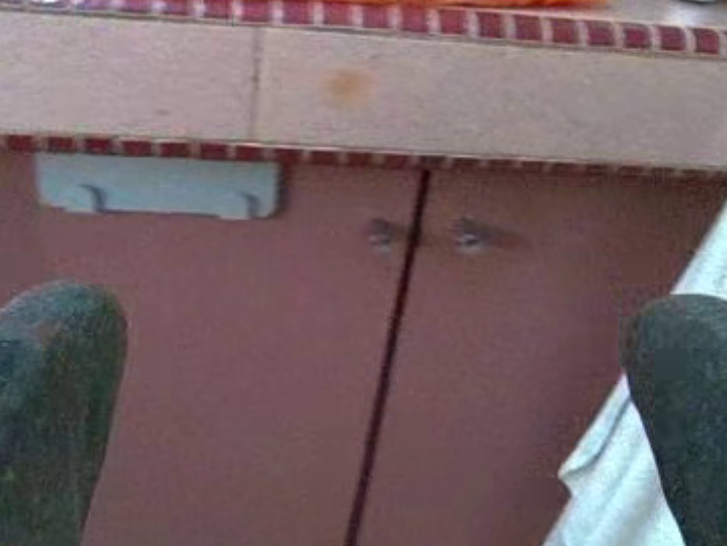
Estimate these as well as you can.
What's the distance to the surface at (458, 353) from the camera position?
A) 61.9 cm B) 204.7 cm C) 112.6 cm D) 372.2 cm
A
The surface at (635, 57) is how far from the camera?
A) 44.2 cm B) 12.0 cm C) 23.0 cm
A
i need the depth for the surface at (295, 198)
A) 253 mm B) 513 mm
B
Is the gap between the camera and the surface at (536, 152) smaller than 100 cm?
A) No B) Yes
B
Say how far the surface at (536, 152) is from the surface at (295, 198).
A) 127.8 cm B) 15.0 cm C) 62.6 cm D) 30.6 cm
B
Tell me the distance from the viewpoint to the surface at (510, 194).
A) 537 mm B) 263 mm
A
